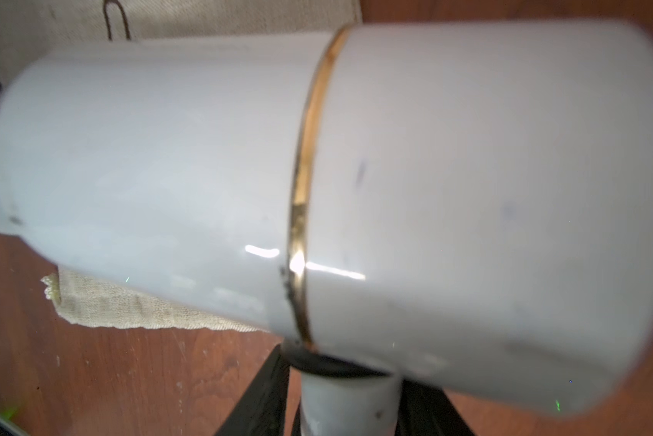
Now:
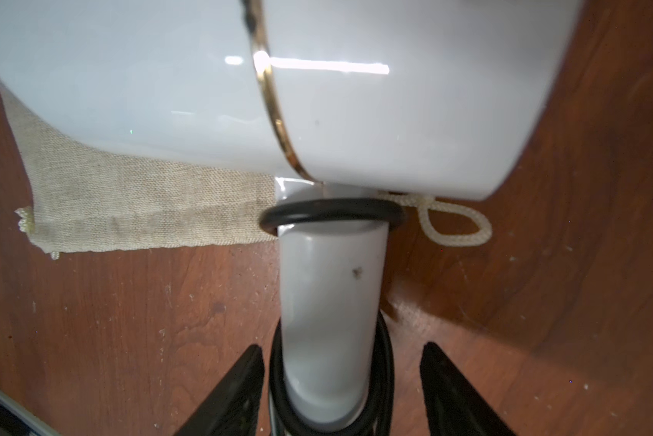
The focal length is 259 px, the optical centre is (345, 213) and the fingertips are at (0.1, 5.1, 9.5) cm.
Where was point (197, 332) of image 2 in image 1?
[213, 385]
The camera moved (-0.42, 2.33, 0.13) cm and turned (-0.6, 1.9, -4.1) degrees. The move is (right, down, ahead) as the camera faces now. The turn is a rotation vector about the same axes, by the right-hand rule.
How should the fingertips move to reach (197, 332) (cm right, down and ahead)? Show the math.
In image 1: (213, 385)
Lens distortion: small, but non-square pixels can throw off triangulation
Depth by eye ≈ 15.2 cm
Right of the camera ≈ -8.7 cm
Down from the camera ≈ 6.6 cm
Offset = (right, down, depth) − fingertips = (-8.7, 6.6, 15.2) − (0.1, 5.1, 9.5) = (-8.8, 1.5, 5.7) cm
If I closed now, would that point be between the fingertips? no
